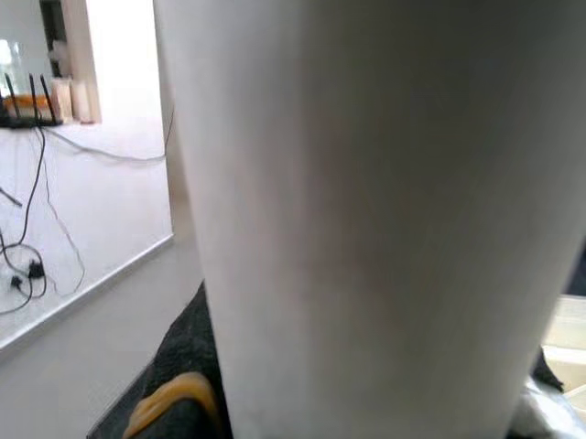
Query: What is the Euclidean distance between pixel (441,371) and pixel (418,99)? (in millimeters) No need to be exact. Number only.
Result: 42
Query: Please report the distance between the lens and pixel (441,371). (in millimeters) No need to be exact. Number only.
Result: 58
Query: How far away does pixel (266,402) sit from the point where this was shot? (in millimeters) No need to be exact. Number only.
Result: 64
Query: What's the z-distance of pixel (418,99) from the camera? (in millimeters) No need to be exact. Number only.
Result: 44
Query: How far away from the viewer does pixel (348,301) sit? (in millimeters) No need to be exact. Number only.
Result: 54
